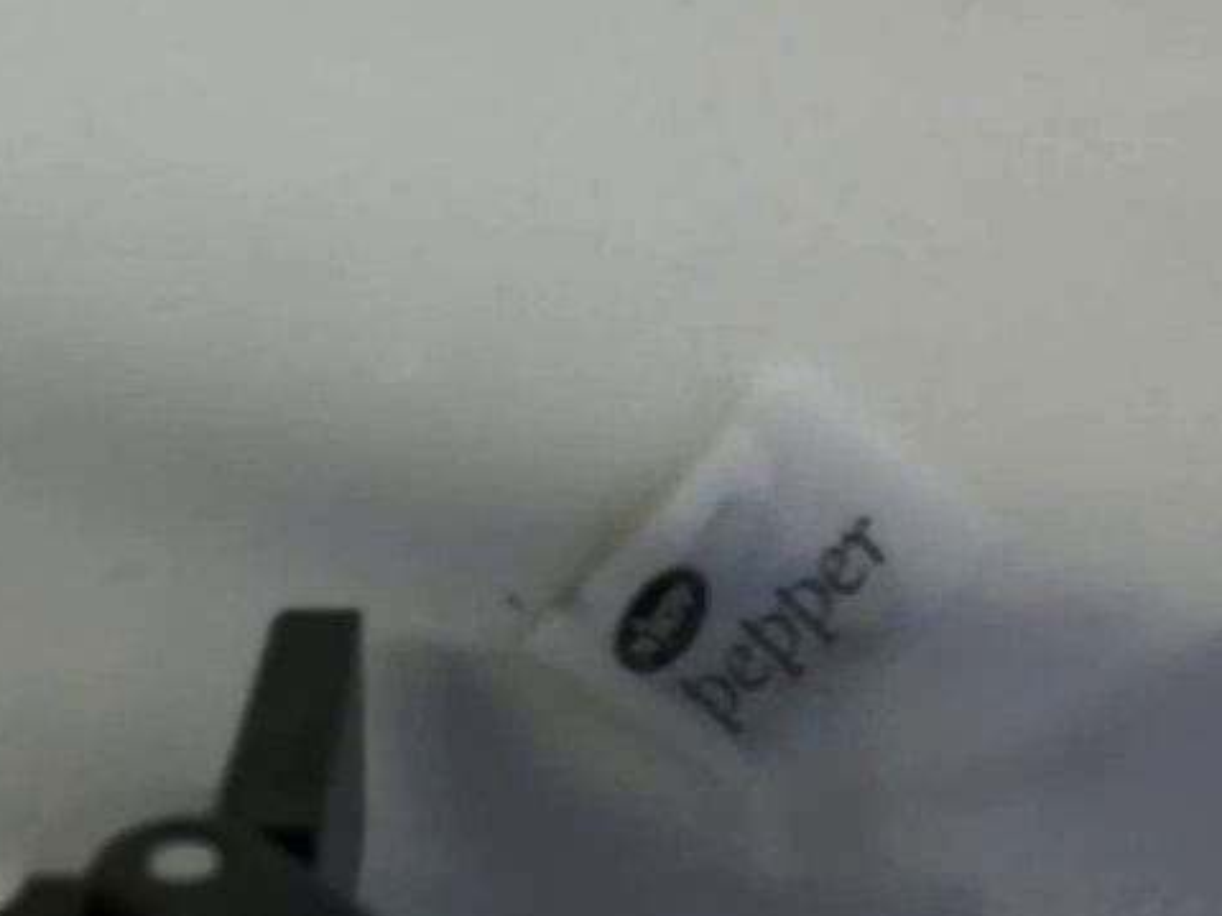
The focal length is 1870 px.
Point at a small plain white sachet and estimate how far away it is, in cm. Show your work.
Pixel: (736, 628)
Edges: (644, 726), (894, 447)
Span in pixels = sqrt((894 - 644)^2 + (726 - 447)^2) = 375 px
Actual span ≈ 3.8 cm
Depth = focal length * actual span / span in pixels = 1870 * 3.8 / 375 = 18.9 cm
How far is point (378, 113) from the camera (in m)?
0.159
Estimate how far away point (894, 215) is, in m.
0.160
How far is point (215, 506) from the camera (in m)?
0.178
